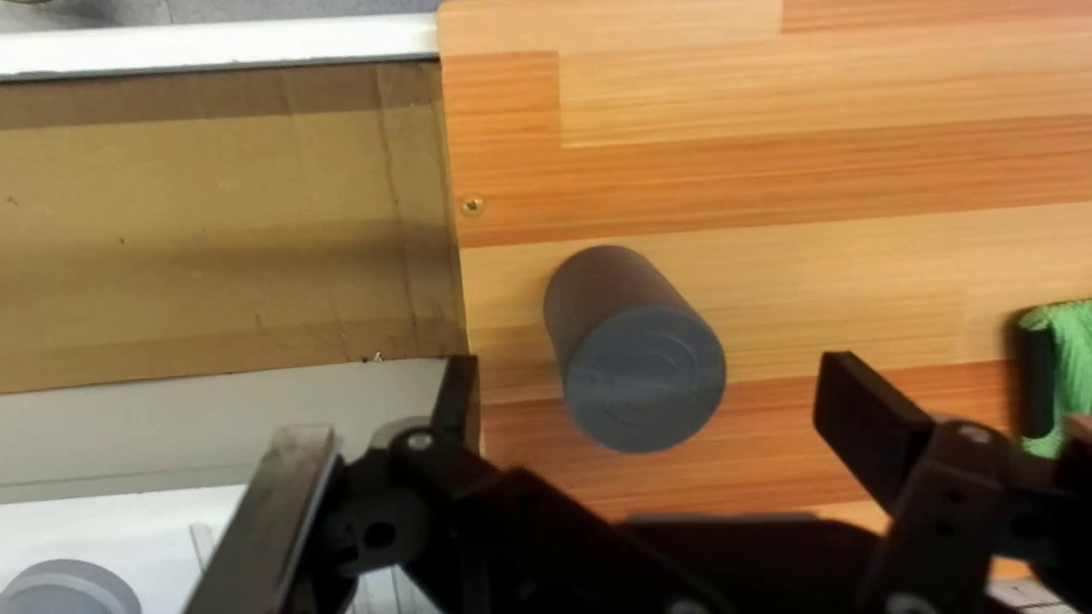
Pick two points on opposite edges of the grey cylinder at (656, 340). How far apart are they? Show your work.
Actual span ≈ 3.9 cm
Edge pixels: (559, 366), (709, 327)
Span in the image = √((709 - 559)² + (366 - 327)²) = 155 px
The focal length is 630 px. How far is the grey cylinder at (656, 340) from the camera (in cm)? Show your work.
Distance from the camera = focal length · actual span / span in the image = 630 · 3.9 / 155 = 15.9 cm
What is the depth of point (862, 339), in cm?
23.6
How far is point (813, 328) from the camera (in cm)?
23.3
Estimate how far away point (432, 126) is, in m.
0.28
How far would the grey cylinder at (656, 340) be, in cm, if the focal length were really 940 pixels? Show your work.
Distance from the camera = focal length · actual span / span in the image = 940 · 3.9 / 155 = 23.7 cm
